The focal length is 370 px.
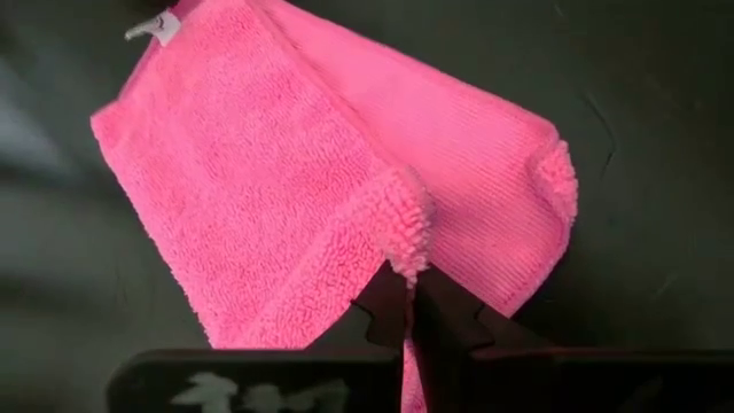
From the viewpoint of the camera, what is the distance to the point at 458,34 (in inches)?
6.91

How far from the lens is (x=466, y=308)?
0.237ft

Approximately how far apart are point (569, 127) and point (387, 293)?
0.115 m

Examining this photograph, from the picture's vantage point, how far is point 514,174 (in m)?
0.147

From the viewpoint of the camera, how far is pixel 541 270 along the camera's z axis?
14.1cm

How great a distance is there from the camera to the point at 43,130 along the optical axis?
326 millimetres

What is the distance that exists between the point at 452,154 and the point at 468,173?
0.039 ft

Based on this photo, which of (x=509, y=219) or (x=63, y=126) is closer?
(x=509, y=219)

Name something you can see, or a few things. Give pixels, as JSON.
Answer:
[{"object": "small white tag", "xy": [155, 26]}]

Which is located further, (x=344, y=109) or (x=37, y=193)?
(x=37, y=193)

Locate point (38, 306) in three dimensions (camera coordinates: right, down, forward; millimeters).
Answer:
(-252, 75, 281)

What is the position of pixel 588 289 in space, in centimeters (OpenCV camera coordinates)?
(8.1, 3.0, 13.6)

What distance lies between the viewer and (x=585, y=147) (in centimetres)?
14.4

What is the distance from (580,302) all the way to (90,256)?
30.8 cm

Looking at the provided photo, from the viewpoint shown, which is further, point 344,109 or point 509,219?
point 344,109

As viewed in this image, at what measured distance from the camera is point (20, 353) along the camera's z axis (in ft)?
0.917

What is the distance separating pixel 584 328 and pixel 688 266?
40mm

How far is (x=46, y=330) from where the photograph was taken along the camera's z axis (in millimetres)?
272
